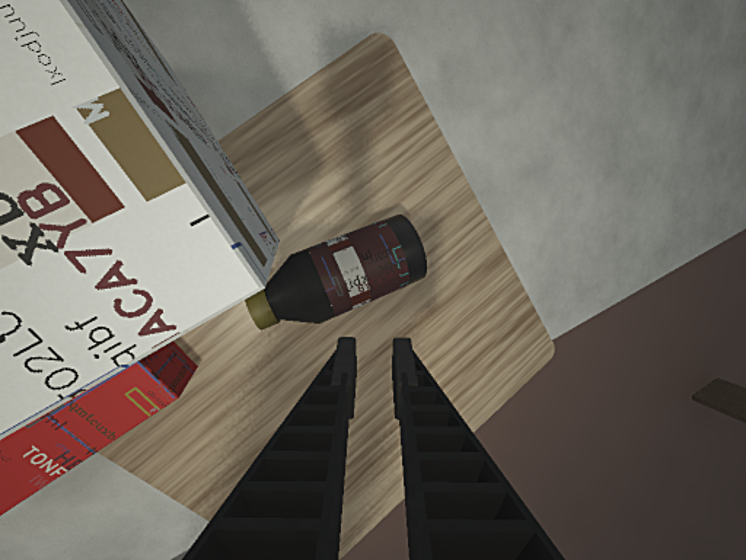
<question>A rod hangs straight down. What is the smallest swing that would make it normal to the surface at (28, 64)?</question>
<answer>0°</answer>
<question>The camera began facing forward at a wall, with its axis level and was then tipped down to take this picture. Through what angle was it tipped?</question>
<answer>70°</answer>
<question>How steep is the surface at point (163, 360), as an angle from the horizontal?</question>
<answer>90°</answer>
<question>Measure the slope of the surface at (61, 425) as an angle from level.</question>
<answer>0°</answer>
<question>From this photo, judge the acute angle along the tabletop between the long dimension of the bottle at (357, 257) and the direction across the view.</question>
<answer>19°</answer>
